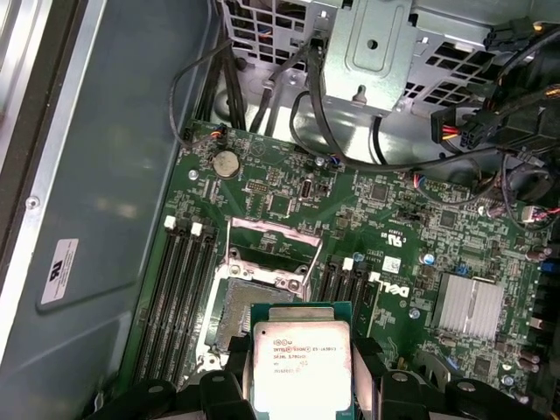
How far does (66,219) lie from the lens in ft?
0.500

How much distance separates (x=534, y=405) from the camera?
26.1 cm

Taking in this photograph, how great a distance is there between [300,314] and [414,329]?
156 millimetres

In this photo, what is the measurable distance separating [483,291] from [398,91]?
0.560 ft

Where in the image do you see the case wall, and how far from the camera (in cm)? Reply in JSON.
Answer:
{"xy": [115, 157], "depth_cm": 18.1}

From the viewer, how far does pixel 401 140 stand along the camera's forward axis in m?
0.291

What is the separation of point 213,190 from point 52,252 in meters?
0.138

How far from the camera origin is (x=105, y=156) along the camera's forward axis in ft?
0.559

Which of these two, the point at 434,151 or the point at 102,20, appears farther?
the point at 434,151

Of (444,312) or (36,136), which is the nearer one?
(36,136)

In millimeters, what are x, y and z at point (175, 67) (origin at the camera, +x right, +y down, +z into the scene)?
(-70, -99, 231)

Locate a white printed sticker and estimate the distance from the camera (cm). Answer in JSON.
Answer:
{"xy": [60, 272], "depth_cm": 16.0}

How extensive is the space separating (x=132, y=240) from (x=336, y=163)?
0.156m

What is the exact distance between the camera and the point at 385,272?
0.893 feet

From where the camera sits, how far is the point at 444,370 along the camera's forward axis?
20.7 cm

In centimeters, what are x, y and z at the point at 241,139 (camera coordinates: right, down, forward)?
(-3.1, -6.0, 27.7)

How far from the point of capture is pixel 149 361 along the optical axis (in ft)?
0.868

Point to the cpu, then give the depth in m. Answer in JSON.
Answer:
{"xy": [302, 368], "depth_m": 0.147}

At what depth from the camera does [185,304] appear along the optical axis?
267 millimetres

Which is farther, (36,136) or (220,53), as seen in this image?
(220,53)
